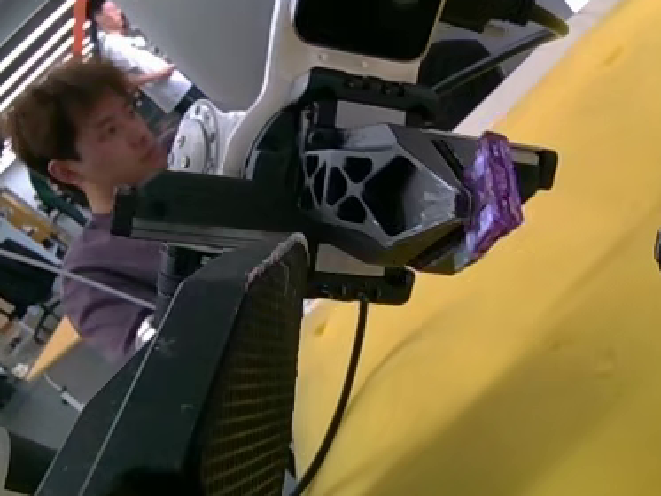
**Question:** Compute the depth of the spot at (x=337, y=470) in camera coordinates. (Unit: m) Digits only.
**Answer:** 0.42

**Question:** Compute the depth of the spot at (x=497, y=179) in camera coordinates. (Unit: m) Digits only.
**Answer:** 0.10

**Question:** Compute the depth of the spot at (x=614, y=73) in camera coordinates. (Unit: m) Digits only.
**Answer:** 0.50

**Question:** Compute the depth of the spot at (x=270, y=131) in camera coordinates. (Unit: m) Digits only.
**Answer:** 0.21

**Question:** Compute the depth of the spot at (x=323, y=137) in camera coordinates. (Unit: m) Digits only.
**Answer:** 0.19

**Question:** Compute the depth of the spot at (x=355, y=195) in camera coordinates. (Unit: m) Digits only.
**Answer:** 0.15

